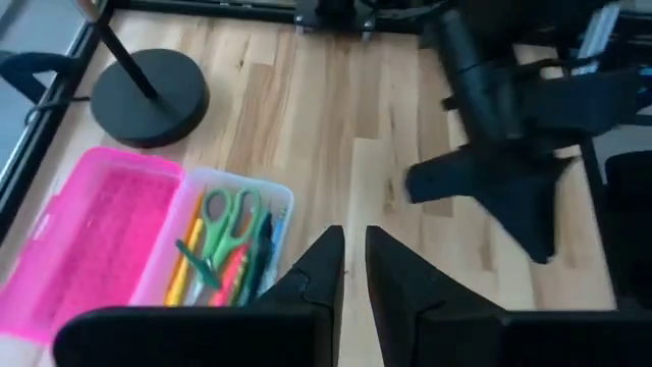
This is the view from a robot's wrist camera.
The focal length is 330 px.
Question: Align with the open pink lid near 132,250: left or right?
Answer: left

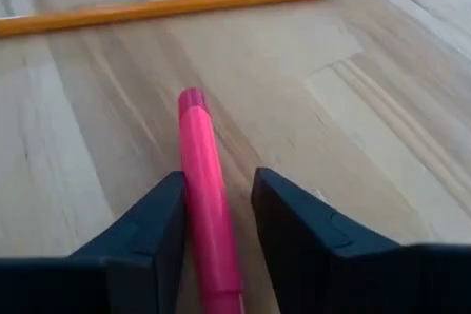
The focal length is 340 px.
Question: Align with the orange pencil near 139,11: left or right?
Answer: left

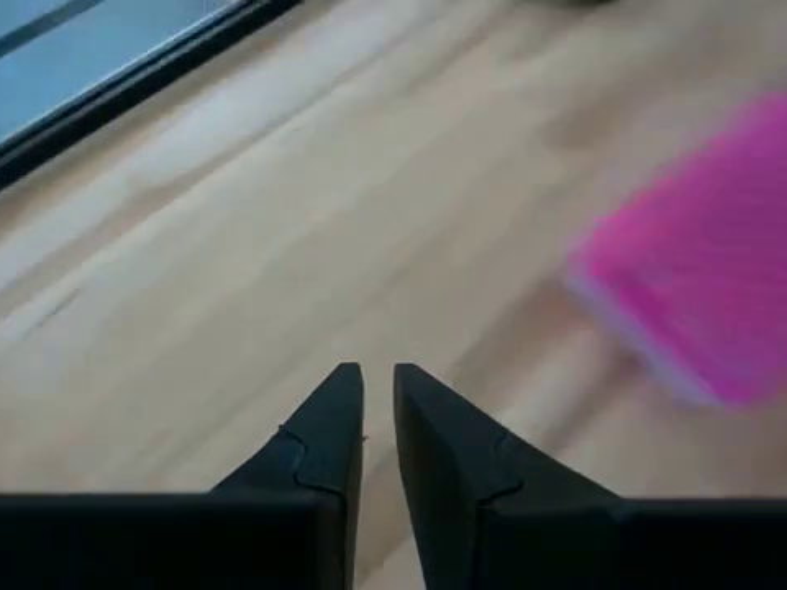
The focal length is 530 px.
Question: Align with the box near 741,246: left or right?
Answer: right

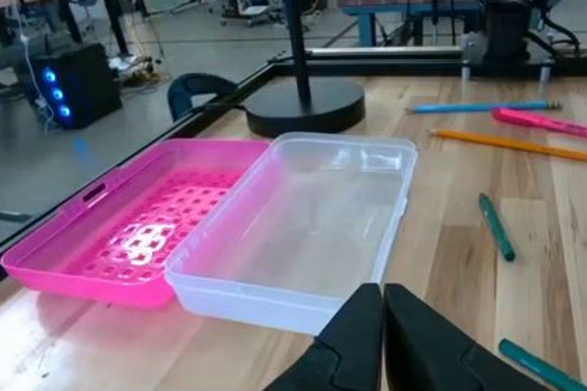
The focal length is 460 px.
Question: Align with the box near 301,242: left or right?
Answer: left

